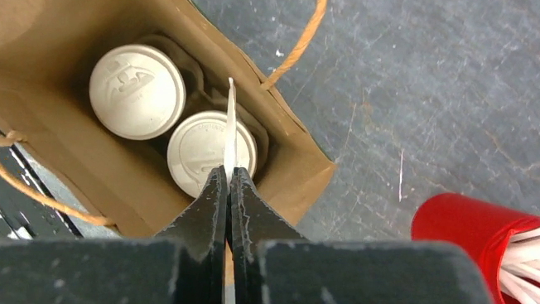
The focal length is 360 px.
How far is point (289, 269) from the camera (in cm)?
3.2
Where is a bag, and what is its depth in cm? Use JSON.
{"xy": [71, 2], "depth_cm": 25.1}
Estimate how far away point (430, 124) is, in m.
0.480
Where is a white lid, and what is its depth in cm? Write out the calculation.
Pixel: (137, 85)
Edge pixels: (89, 92), (185, 92)
Apparent size = 185 − 89 = 96 px
Physical size ≈ 8.6 cm
Depth = focal length × physical size ÷ apparent size = 360 × 8.6 ÷ 96 = 32.2 cm
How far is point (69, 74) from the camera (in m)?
0.333
